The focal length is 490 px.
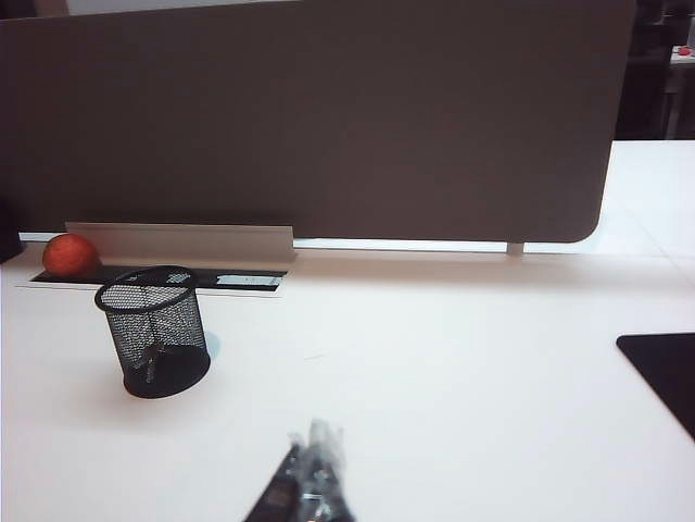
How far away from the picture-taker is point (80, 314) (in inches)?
24.63

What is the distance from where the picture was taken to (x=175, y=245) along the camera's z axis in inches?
29.82

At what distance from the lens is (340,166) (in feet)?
2.27

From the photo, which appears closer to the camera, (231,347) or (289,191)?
(231,347)

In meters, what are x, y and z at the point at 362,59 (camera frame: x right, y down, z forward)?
(0.010, -0.250, 0.620)

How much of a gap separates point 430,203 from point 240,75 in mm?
308

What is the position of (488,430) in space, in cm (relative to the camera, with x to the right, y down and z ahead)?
(11.2, 14.2, 41.4)

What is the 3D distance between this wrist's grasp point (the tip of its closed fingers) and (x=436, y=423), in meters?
0.35

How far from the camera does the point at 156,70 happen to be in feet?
2.20

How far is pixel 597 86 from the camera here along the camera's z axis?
0.59 meters

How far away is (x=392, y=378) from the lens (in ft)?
1.58

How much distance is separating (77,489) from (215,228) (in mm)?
421

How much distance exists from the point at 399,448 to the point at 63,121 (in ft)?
2.20

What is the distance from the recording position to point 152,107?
0.70 m

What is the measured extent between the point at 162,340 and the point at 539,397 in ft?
1.14

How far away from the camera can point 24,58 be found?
69.4cm

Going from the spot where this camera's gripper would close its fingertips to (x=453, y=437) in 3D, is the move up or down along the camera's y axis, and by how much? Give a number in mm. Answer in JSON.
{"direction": "down", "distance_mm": 109}

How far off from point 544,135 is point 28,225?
821 mm

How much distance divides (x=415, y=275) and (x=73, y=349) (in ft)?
1.39

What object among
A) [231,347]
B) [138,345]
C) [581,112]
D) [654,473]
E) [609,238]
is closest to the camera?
[654,473]

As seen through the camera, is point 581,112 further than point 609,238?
No

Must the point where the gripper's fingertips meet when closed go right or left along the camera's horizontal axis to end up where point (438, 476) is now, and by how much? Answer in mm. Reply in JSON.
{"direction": "right", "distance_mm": 72}

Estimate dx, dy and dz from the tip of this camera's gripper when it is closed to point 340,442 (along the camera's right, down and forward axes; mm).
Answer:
(-2, 114, 314)

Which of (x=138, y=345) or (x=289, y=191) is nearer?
(x=138, y=345)

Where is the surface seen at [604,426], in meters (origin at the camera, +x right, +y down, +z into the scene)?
(0.207, 0.138, 0.410)

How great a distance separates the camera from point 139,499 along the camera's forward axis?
368 mm

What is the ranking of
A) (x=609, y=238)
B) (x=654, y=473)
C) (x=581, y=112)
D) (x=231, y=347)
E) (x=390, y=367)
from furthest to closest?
(x=609, y=238) > (x=581, y=112) > (x=231, y=347) > (x=390, y=367) > (x=654, y=473)
